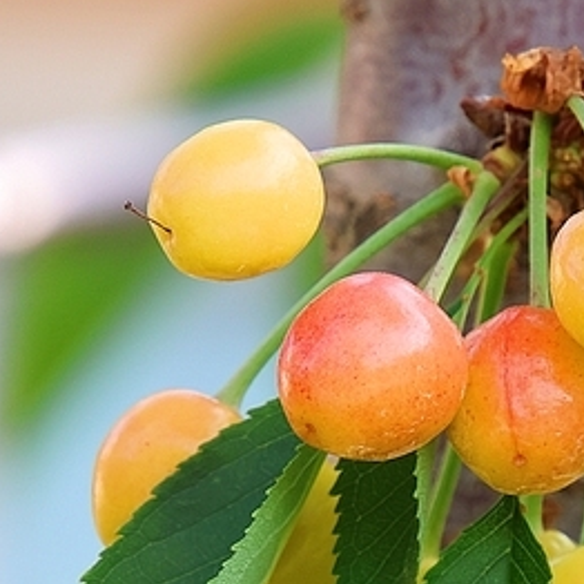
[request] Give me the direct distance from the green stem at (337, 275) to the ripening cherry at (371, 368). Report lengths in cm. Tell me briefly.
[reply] Around 5.1 centimetres.
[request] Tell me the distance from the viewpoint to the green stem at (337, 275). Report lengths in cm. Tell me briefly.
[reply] It's 33.8 centimetres away.
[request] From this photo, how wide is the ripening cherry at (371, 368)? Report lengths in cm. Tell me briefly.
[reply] Maybe 1.8 centimetres.
